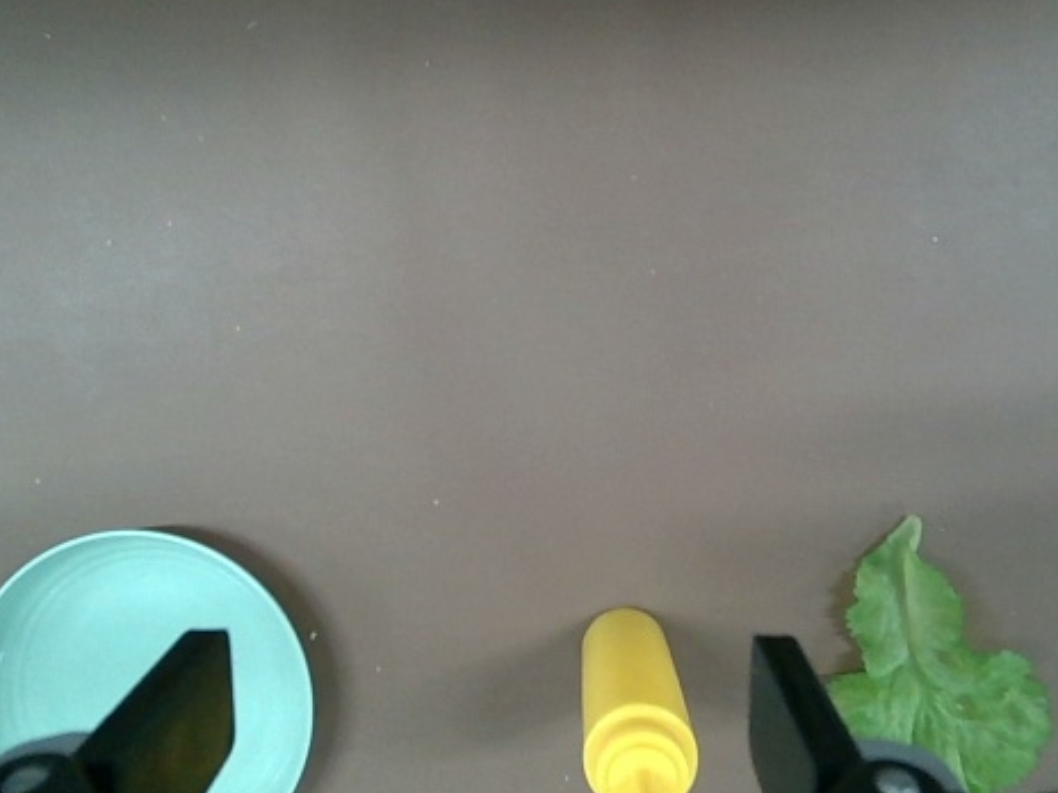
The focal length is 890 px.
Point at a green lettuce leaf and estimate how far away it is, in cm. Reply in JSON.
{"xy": [945, 696], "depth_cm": 48.4}
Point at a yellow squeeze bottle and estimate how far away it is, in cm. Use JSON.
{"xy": [639, 753], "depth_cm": 35.3}
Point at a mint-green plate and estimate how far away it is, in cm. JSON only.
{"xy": [87, 616], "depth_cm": 50.4}
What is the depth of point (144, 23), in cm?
50.2
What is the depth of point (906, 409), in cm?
49.5
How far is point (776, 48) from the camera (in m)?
0.493
